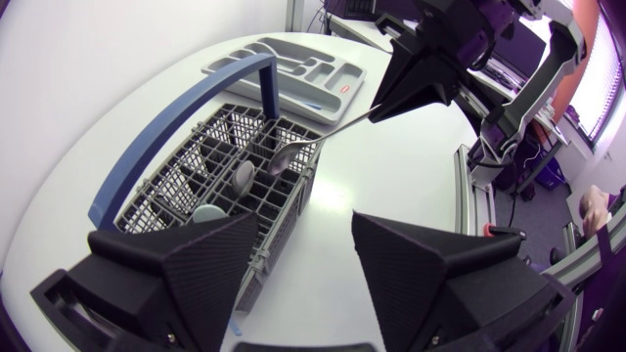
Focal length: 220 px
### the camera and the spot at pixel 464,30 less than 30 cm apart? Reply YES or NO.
YES

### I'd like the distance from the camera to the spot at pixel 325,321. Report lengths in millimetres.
Close to 222 mm.

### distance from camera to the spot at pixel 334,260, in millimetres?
Looks like 278 mm.

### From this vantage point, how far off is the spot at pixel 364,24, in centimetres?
It's about 110.9 cm away.

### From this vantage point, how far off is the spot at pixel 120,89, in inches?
Its depth is about 18.7 in.

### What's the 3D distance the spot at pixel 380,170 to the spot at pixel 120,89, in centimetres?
Close to 73.6 cm.

